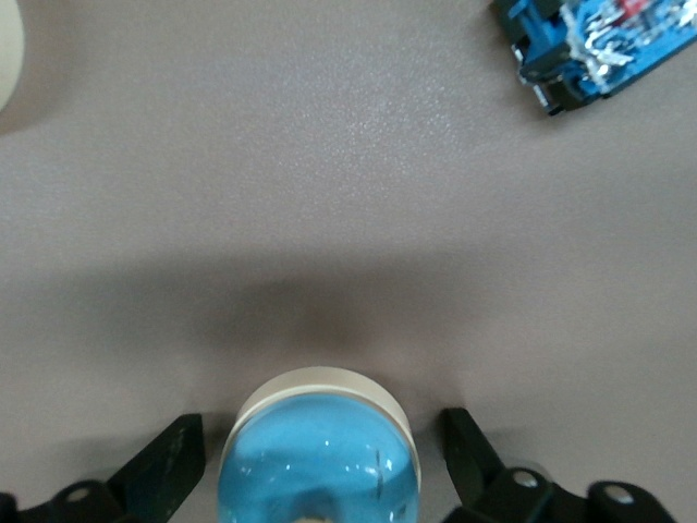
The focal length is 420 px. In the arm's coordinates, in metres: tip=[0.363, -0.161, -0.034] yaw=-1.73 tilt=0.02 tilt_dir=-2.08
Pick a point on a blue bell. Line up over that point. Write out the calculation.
Blue bell: at (317, 452)
Where the gripper would land: (323, 416)
Error right in the image ≈ 0.001 m
Error up in the image ≈ 0.014 m, ignoring height (the point only appears below the landing spot because of the viewpoint)
Image right, in the arm's axes = (cos(yaw), sin(yaw)) = (cos(-1.73), sin(-1.73)) = (-0.159, -0.987)
Image up, in the arm's axes = (-sin(yaw), cos(yaw)) = (0.987, -0.159)
Move = error right · image right + error up · image up = 0.001 · (-0.159, -0.987) + 0.014 · (0.987, -0.159) = (0.014, -0.003) m
Goal = tip + move = (0.363, -0.161) + (0.014, -0.003) = (0.377, -0.164) m
Distance to move = √(0.014² + (-0.003)²) = 0.014 m
Lined up to begin with (within 0.02 m)? 0.014 < 0.02, so yes
